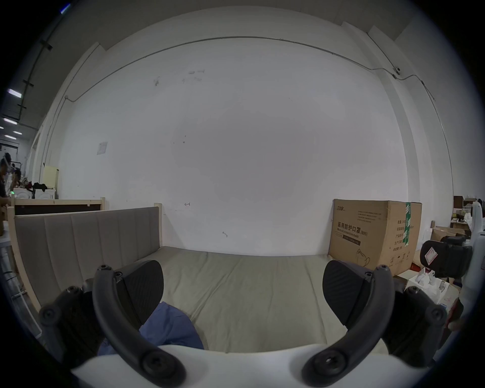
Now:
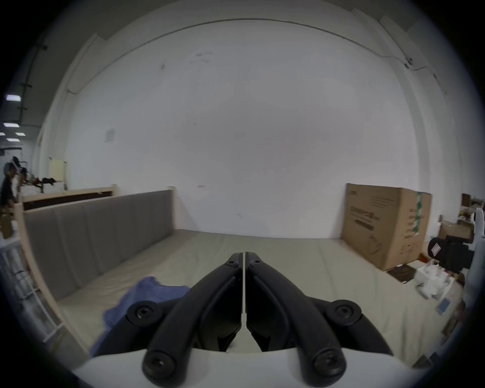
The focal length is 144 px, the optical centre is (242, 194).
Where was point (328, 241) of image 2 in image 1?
[315, 258]
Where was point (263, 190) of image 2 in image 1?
[248, 208]
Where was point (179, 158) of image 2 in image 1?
[167, 175]
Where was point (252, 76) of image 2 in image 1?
[240, 94]
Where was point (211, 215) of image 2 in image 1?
[196, 233]
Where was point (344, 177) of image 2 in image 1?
[330, 193]
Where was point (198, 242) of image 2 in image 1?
[183, 259]
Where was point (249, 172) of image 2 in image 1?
[235, 191]
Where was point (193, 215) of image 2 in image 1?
[179, 232]
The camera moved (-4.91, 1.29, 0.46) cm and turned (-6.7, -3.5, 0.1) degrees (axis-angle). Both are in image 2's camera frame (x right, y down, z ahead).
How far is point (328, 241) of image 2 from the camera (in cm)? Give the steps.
Match in image 1: (315, 258)
Lens distortion: too large to triangulate
Depth ≈ 100.7 cm
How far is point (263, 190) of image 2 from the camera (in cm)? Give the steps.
Match in image 1: (248, 208)
Lens distortion: small
Without the rotation = (248, 208) rotated by (6.7, 3.5, -0.1) degrees = (257, 191)
Parallax in x = 257 − 263 = -6 px, too small to triangulate
Depth ≈ 112.1 cm
